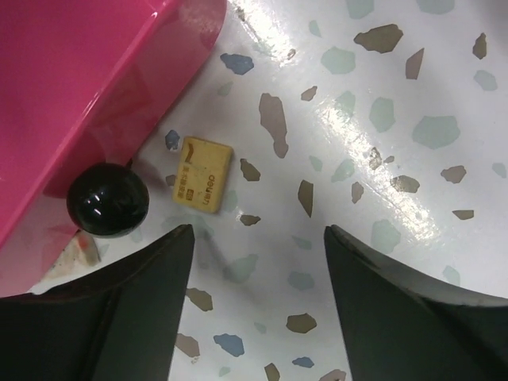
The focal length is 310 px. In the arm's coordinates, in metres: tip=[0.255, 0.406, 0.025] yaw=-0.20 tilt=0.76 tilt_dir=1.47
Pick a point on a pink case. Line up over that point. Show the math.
Pink case: pixel (99, 117)
Going straight down, the gripper lands at: (259, 227)
Offset right in the picture ≈ -0.048 m
Offset up in the picture ≈ 0.049 m
Picture right, in the arm's axes = (cos(yaw), sin(yaw)) = (cos(-0.20), sin(-0.20)) = (0.980, -0.199)
Picture up, in the arm's axes = (-sin(yaw), cos(yaw)) = (0.199, 0.980)
Move = offset right × picture right + offset up × picture up = -0.048 × (0.980, -0.199) + 0.049 × (0.199, 0.980) = (-0.037, 0.058) m
New position = tip + move = (0.255, 0.406) + (-0.037, 0.058) = (0.218, 0.464) m
Distance to move = √((-0.037)² + 0.058²) = 0.069 m
Lined up already (within 0.02 m)? 0.069 ≥ 0.02, so no
